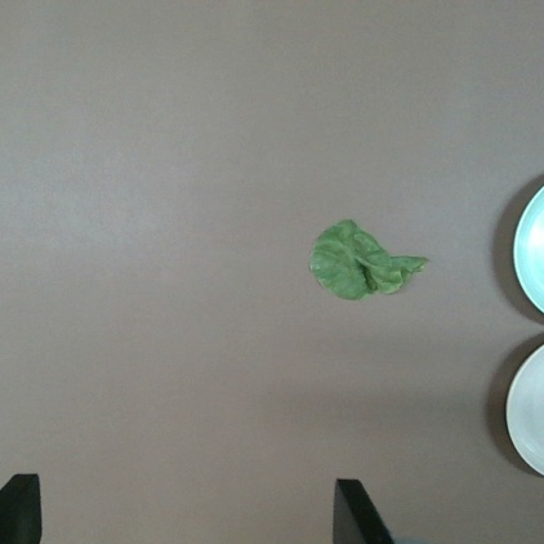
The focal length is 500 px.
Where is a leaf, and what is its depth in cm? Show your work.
Location: (351, 264)
Edge pixels: (315, 243), (401, 286)
Apparent size = √((401 - 315)² + (286 - 243)²) = 96 px
Real size ≈ 12.1 cm
Distance from the camera = focal length · real size / apparent size = 500 · 12.1 / 96 = 63.0 cm
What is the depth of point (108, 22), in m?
0.601
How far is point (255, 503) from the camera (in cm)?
66.5
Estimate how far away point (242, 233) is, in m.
0.626
